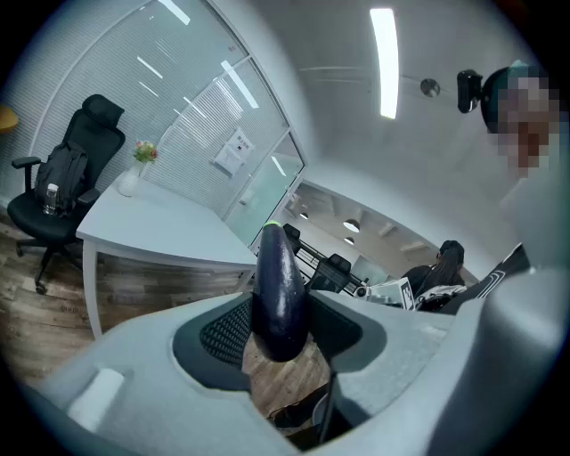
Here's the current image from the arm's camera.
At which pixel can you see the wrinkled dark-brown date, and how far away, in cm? This photo doesn't show any wrinkled dark-brown date.
